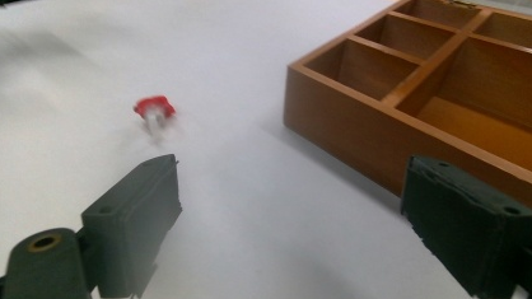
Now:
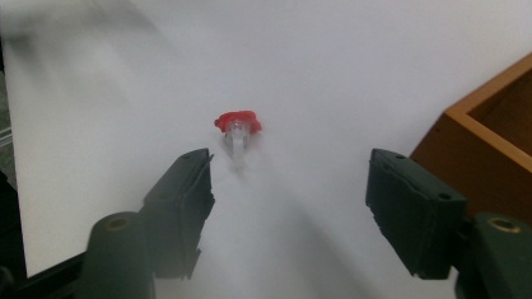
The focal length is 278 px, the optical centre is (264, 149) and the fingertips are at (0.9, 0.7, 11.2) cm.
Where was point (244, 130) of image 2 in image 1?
[159, 112]
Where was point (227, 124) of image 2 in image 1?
[144, 109]
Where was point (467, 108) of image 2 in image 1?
[304, 62]
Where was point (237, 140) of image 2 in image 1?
[150, 116]
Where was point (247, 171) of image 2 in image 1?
[165, 142]
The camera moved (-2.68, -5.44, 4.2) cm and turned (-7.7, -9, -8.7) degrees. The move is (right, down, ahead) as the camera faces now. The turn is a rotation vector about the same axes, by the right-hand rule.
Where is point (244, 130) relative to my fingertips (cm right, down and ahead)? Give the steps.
In image 1: (159, 112)
Lens distortion: small
Without the rotation = (159, 112) rotated by (7.7, 9, 8.7) degrees = (213, 63)
Parallax in y = 63 - 130 = -67 px
Pixels from centre = 63 - 149 = -86 px
Depth = (focal length * move down - pixels from centre * move ahead) / parallax = (278 * (-5.44) - (-86) * 4.2) / (-67) = (-1512.32 - (-361.2)) / (-67) = -1151.12 / (-67) = 17.2 cm
Right of the camera = (x - centre x) * depth / focal length = (244 - 264) * 17.2 / 278 = -1.2 cm
Down from the camera = (y - centre y) * depth / focal length = (130 - 149) * 17.2 / 278 = -1.2 cm
Offset = (right, down, depth) - fingertips = (-1.2, -1.2, 17.2) - (0.9, 0.7, 11.2) = (-2.1, -1.9, 6.0) cm
Between the fingers? no
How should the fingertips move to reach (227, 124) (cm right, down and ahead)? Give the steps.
In image 1: (144, 109)
Lens distortion: small
Without the rotation = (144, 109) rotated by (7.7, 9, 8.7) degrees = (200, 59)
Parallax in y = 59 - 124 = -65 px
Pixels from centre = 59 - 149 = -90 px
Depth = (focal length * move down - pixels from centre * move ahead) / parallax = (278 * (-5.44) - (-90) * 4.2) / (-65) = (-1512.32 - (-378)) / (-65) = -1134.32 / (-65) = 17.5 cm
Right of the camera = (x - centre x) * depth / focal length = (227 - 264) * 17.5 / 278 = -2.3 cm
Down from the camera = (y - centre y) * depth / focal length = (124 - 149) * 17.5 / 278 = -1.6 cm
Offset = (right, down, depth) - fingertips = (-2.3, -1.6, 17.5) - (0.9, 0.7, 11.2) = (-3.2, -2.3, 6.3) cm
Between the fingers? no
